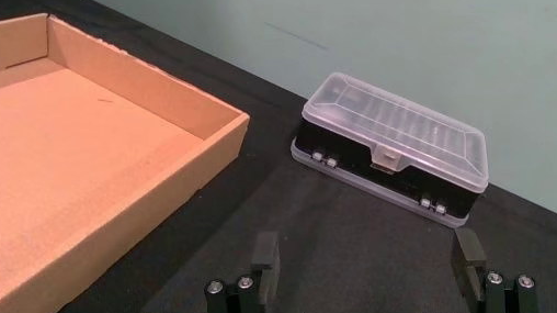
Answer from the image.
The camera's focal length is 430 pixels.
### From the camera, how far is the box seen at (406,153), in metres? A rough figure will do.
Roughly 0.33 m.

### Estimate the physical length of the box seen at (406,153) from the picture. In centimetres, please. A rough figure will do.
I make the box seen at (406,153) about 15 cm.

